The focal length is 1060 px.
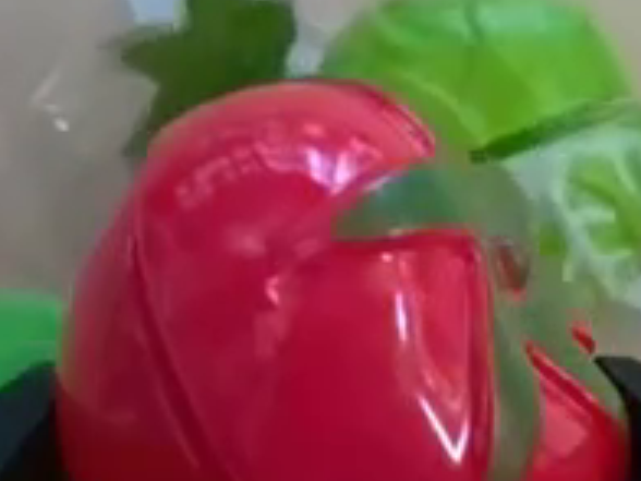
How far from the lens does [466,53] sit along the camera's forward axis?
14.4cm

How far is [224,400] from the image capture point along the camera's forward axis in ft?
0.26

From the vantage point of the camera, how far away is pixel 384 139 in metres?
0.09

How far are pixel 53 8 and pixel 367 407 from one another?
0.14 m

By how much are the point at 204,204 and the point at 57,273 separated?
0.10m

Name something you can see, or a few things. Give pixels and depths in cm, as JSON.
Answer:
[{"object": "tomato", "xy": [325, 404], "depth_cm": 7.7}]

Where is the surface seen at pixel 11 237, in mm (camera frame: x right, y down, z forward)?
(-54, -1, 180)

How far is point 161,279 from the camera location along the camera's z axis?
0.08m

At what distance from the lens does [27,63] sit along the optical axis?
0.620 feet

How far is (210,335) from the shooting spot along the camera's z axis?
0.08m

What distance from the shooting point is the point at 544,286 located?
93 mm

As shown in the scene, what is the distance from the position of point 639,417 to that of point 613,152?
58 millimetres

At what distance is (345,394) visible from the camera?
7.7 cm

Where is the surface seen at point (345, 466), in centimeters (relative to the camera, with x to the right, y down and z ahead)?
(0.2, 1.6, 7.7)

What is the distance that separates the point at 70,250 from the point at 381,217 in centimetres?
10.8
